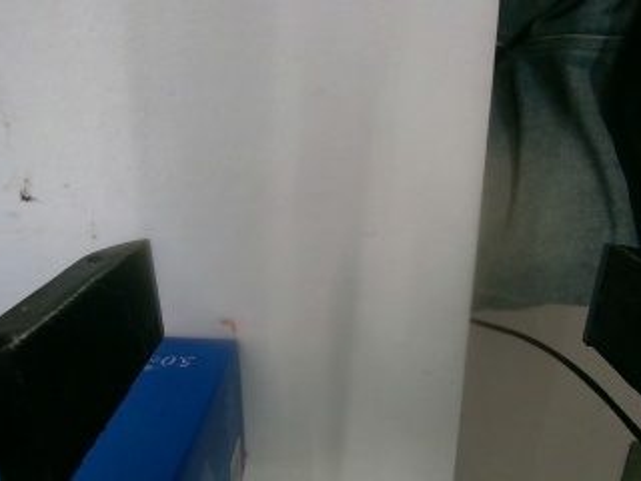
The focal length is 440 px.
### distance from camera to the spot at (449, 341), in millimeters?
That's 265 mm.

### The spot at (215, 47) or the spot at (315, 401): which one is nearer the camera?
The spot at (215, 47) is in front.

### Of the spot at (329, 387) and the spot at (537, 185), which sits deeper in the scene?
The spot at (537, 185) is farther.

### What's the camera's distance to the spot at (429, 413), in millimeters?
Roughly 278 mm.

### How much is the distance from the spot at (315, 401) to the spot at (449, 341), in millimeters?
I get 93 mm.

### Check whether the distance from the camera to the spot at (591, 41) exceeds 200 mm. (yes/no)
Yes

### Tell me the distance between the spot at (215, 47) and the spot at (591, 41). Use millimeters.
roughly 268 mm

